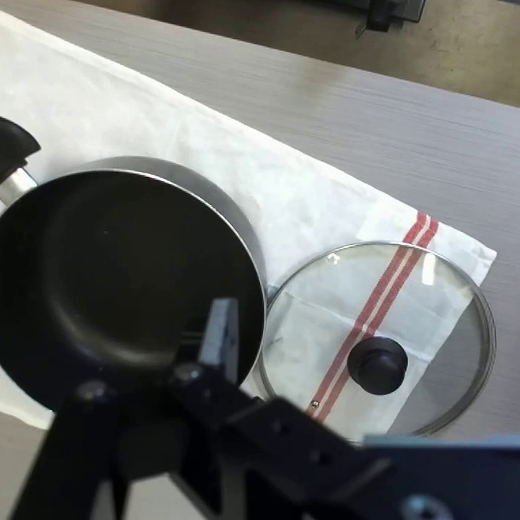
Q: Starting from the middle of the photo, should the arm slide right or left to avoid the dark round knob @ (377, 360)?
A: Left
Q: After exchanging the two side halves of this picture, would the right half contain the dark round knob?
A: No
